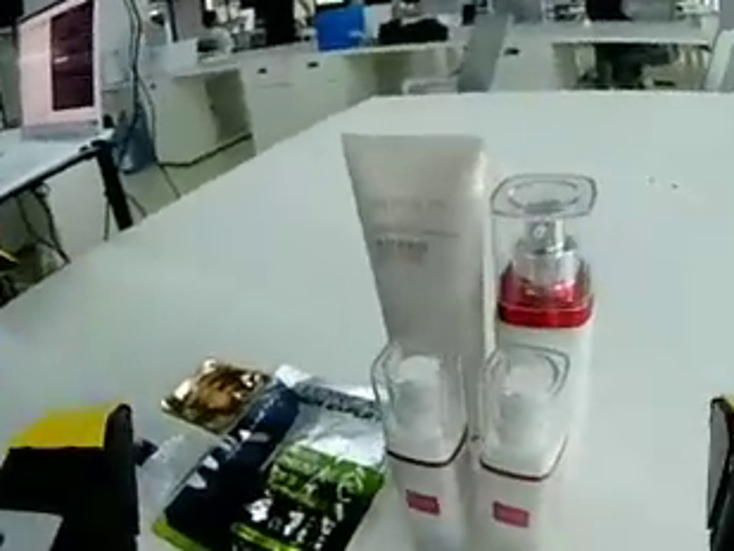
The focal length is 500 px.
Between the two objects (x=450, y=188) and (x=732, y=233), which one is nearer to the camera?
(x=450, y=188)

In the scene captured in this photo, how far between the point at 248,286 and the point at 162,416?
0.614ft

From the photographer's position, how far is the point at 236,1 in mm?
5065

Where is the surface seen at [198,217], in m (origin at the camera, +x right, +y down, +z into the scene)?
(-0.243, -0.077, 0.692)

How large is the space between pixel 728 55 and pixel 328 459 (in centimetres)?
118.3

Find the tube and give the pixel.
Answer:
(419, 238)

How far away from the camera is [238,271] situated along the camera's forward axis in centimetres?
53.1

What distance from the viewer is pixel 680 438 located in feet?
0.795

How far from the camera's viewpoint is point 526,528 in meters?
0.184

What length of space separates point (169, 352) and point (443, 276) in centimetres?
30.2

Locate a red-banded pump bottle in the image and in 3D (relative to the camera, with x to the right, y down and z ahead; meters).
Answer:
(542,269), at (0.064, -0.001, 0.178)

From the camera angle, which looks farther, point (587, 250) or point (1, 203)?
point (1, 203)

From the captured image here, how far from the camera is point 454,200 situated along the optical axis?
187 millimetres

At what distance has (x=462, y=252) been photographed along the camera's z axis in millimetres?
195

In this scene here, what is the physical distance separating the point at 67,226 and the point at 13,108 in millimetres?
3617

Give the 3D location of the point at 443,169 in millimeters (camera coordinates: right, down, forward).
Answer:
(28, -40, 184)

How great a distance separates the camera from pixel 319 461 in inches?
11.36

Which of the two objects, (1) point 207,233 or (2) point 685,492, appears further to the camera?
(1) point 207,233

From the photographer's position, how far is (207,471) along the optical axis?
294mm
